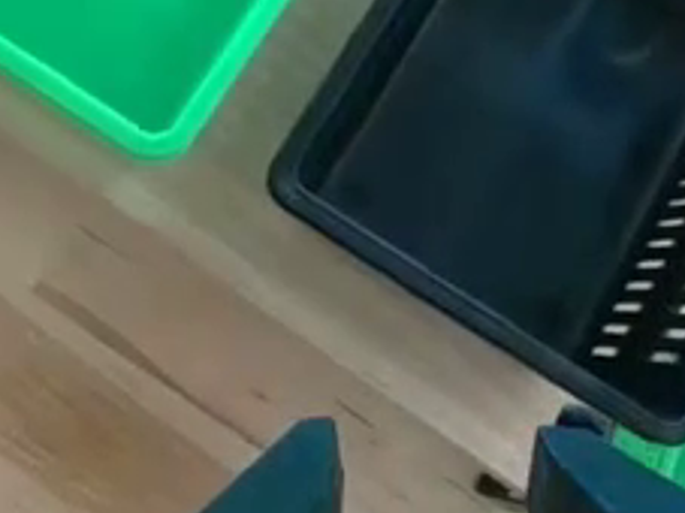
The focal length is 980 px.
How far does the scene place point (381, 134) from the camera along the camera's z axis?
274 millimetres

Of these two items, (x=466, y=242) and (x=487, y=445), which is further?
(x=487, y=445)

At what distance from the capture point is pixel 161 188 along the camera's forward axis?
30.7cm

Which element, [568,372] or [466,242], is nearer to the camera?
[568,372]

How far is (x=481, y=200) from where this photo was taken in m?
0.279

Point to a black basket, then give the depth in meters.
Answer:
[605, 137], 0.290 meters

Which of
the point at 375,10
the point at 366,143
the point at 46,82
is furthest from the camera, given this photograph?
the point at 366,143

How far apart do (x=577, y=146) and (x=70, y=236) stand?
15.4 centimetres

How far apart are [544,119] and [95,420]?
16.0 cm

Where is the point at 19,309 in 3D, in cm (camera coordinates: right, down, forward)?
(-9.6, 1.6, 29.2)

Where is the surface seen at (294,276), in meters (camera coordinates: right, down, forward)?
(-0.015, 0.007, 0.314)

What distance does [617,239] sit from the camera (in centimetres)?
28.5

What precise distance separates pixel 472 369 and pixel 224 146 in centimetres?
10.9

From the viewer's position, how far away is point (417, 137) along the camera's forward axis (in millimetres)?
277

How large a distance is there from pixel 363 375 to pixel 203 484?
0.061 m

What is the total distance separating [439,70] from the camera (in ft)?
0.918

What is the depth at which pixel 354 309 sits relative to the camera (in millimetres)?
317

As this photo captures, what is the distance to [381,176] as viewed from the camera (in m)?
0.273
